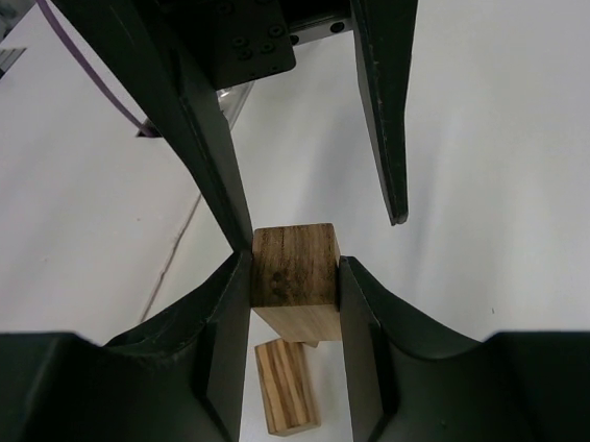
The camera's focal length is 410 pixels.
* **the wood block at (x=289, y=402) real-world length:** 6.0 cm.
